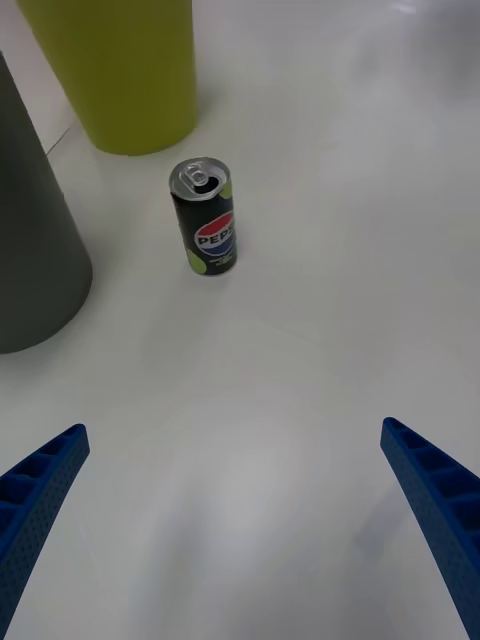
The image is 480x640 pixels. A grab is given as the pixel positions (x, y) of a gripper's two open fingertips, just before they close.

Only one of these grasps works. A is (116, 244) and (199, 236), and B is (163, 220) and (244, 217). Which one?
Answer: B

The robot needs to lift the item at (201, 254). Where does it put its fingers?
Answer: [[163, 211], [245, 198]]

